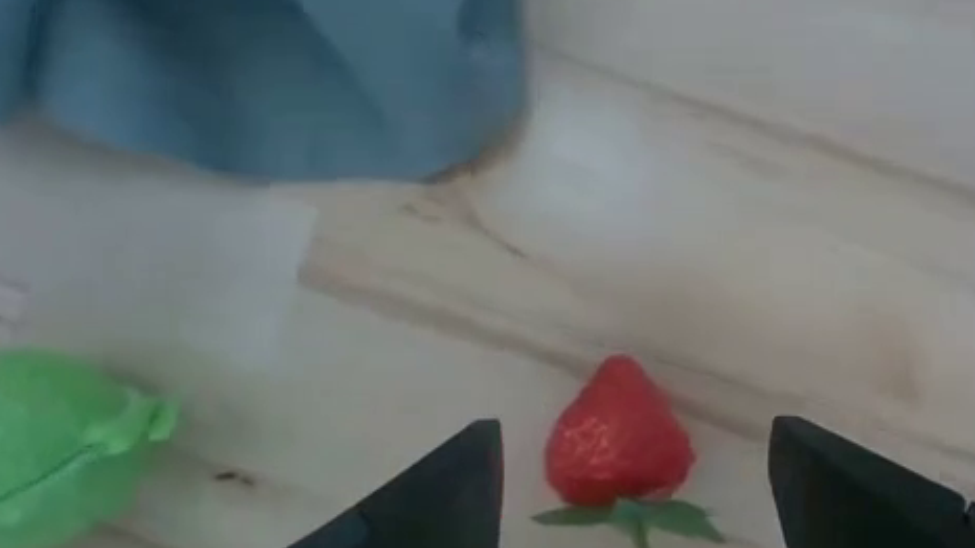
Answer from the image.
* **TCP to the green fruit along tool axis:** 0.02 meters
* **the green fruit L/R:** left
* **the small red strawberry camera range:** 0.14 meters
